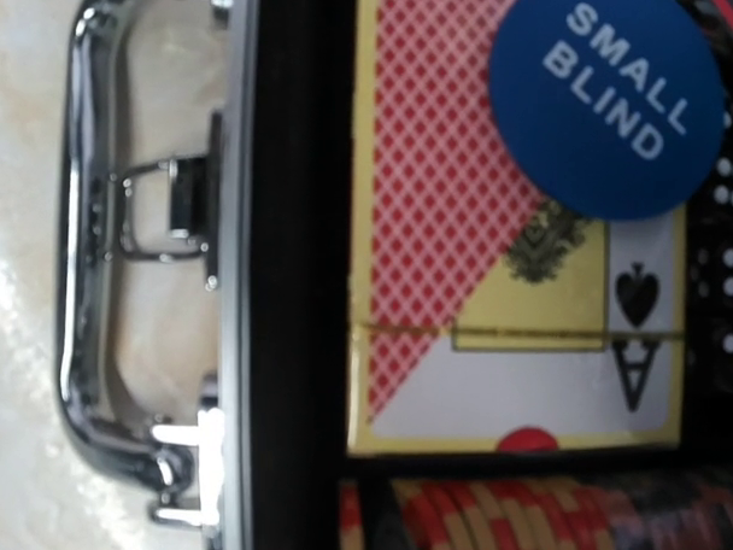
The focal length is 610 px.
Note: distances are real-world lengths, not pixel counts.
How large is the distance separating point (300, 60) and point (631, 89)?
0.060m

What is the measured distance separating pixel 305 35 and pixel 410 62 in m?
0.022

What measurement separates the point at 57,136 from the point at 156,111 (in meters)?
0.023

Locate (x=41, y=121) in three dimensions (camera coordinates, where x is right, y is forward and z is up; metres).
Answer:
(-0.072, 0.125, 0.034)

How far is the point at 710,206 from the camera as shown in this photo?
0.383 feet

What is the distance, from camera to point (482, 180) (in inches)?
4.20

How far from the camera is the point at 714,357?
0.117 m

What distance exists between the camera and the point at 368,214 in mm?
106

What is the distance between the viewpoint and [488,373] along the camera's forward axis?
10.7 cm

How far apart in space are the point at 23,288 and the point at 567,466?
0.388 feet

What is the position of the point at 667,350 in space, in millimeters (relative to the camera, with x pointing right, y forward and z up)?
(57, 110, -14)

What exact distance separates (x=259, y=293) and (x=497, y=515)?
5.4cm

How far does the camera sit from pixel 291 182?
9.7 cm

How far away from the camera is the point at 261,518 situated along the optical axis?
0.095m

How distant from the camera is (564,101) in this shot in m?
0.105

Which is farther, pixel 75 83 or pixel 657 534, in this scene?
pixel 75 83

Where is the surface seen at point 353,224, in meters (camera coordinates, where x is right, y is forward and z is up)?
(-0.002, 0.105, 0.009)

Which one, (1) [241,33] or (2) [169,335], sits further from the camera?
(2) [169,335]

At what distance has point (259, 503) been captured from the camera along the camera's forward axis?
0.094 meters

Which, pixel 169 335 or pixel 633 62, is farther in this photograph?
pixel 169 335

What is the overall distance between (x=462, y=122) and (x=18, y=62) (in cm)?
10.0
